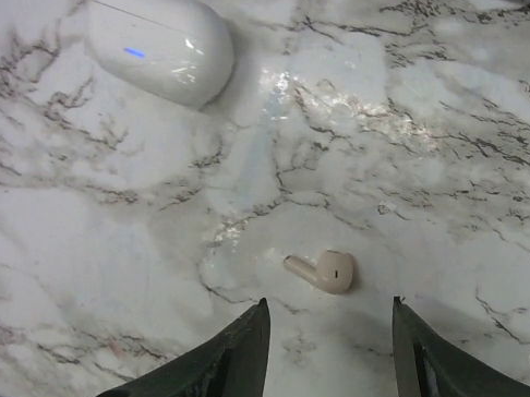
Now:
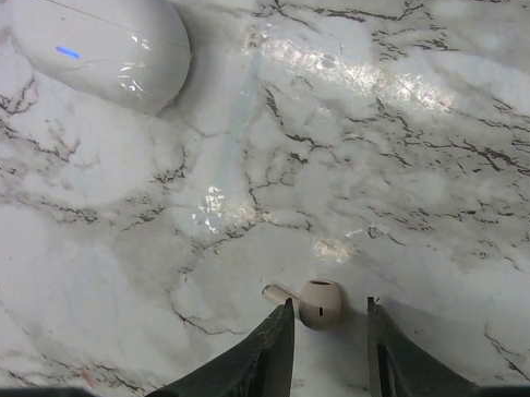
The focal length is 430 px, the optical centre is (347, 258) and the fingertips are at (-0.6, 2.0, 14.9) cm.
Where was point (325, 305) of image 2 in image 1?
[340, 269]
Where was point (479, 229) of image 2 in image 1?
[471, 206]
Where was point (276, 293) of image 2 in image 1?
[296, 263]
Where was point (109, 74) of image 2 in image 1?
[167, 70]
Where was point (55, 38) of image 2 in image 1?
[124, 41]
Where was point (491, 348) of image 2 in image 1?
[481, 309]
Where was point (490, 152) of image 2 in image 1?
[480, 141]
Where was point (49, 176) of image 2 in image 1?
[96, 162]
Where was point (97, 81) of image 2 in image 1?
[156, 75]
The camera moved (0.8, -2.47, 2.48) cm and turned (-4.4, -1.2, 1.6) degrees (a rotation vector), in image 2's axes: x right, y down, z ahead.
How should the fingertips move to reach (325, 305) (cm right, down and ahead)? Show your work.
Match in image 1: (340, 269)
Lens distortion: small
With the camera's turn undone = (340, 269) rotated by (4.4, 1.2, -1.6) degrees = (349, 236)
Disparity in y = 236 - 305 = -69 px
Pixels from centre = 236 - 258 = -22 px
Depth = (focal length · move down - pixels from centre · move ahead) / disparity = (430 · (-2.47) - (-22) · 2.48) / (-69) = (-1062.1 - (-54.56)) / (-69) = -1007.54 / (-69) = 14.6 cm
Right of the camera = (x - centre x) · depth / focal length = (325 - 347) · 14.6 / 430 = -0.7 cm
Down from the camera = (y - centre y) · depth / focal length = (305 - 258) · 14.6 / 430 = 1.6 cm
Offset = (right, down, depth) - fingertips = (-0.7, 1.6, 14.6) - (-0.6, 2.0, 14.9) = (-0.1, -0.4, -0.3) cm
Would closing now pinch that exact spot? yes
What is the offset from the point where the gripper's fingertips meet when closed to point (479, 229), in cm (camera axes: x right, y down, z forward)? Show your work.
Match in image 1: (471, 206)
Lens distortion: small
With the camera's turn undone = (471, 206) rotated by (4.4, 1.2, -1.6) degrees = (480, 168)
Disparity in y = 168 - 229 = -61 px
Pixels from centre = 168 - 258 = -90 px
Depth = (focal length · move down - pixels from centre · move ahead) / disparity = (430 · (-2.47) - (-90) · 2.48) / (-61) = (-1062.1 - (-223.2)) / (-61) = -838.9 / (-61) = 13.8 cm
Right of the camera = (x - centre x) · depth / focal length = (479 - 347) · 13.8 / 430 = 4.2 cm
Down from the camera = (y - centre y) · depth / focal length = (229 - 258) · 13.8 / 430 = -0.9 cm
Offset = (right, down, depth) - fingertips = (4.2, -0.9, 13.8) - (-0.6, 2.0, 14.9) = (4.8, -2.9, -1.1) cm
Would closing now pinch that exact spot? no
